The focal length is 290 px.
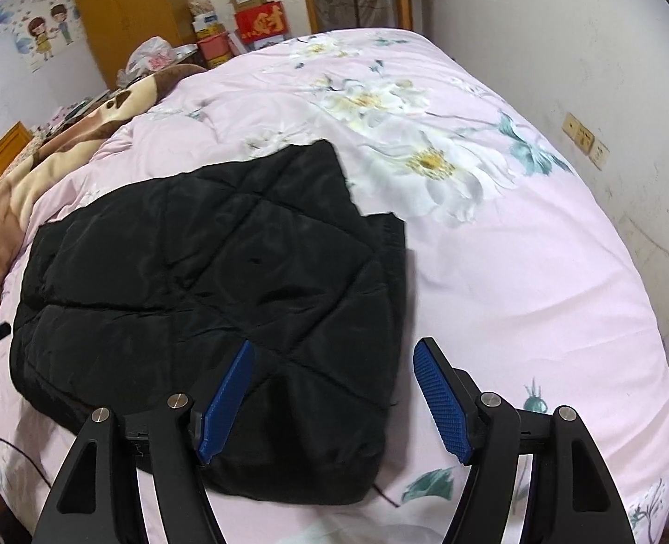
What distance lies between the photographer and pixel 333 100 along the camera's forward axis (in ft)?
1.375

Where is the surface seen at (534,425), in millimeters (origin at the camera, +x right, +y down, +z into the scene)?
(60, 46, 61)

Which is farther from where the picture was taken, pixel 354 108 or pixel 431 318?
pixel 354 108

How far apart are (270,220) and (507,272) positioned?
0.187 metres

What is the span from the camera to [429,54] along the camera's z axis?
482mm

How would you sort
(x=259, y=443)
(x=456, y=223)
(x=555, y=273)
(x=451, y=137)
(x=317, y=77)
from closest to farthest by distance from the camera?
(x=259, y=443)
(x=555, y=273)
(x=456, y=223)
(x=451, y=137)
(x=317, y=77)

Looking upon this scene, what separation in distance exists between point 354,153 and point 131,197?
0.246 metres

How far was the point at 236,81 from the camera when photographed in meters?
0.638

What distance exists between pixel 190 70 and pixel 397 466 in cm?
125.0

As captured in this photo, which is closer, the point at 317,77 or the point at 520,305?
the point at 520,305

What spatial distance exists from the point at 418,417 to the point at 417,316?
7.9 cm

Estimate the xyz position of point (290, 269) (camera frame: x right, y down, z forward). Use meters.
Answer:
(-0.027, -0.002, 0.172)

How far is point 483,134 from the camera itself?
0.277 m

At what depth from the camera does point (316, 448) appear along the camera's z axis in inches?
4.90

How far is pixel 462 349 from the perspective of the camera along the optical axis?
19.1cm

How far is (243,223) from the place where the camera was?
18.6 cm

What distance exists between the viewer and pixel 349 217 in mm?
188

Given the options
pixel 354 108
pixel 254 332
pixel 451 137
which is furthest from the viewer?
pixel 354 108

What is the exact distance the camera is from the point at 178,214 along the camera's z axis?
19.3 centimetres

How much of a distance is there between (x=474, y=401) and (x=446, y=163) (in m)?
0.255

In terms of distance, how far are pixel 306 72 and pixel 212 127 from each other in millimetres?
271

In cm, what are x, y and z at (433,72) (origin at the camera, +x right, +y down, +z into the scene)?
(17.8, -35.5, 39.8)

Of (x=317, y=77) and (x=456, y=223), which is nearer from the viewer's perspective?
(x=456, y=223)
